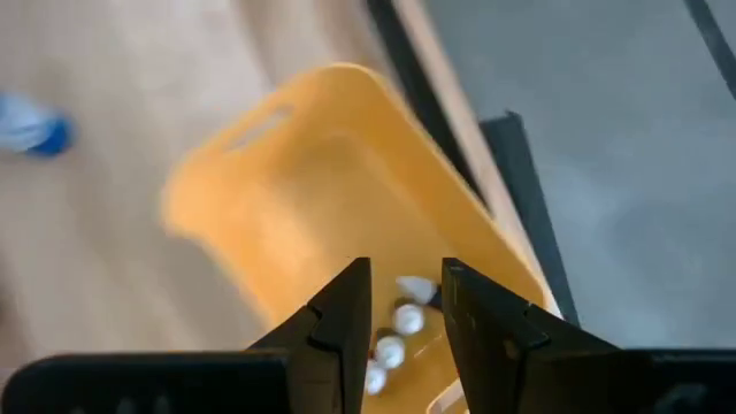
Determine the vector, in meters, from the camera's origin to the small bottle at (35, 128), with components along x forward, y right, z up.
0.247, -0.227, 0.053
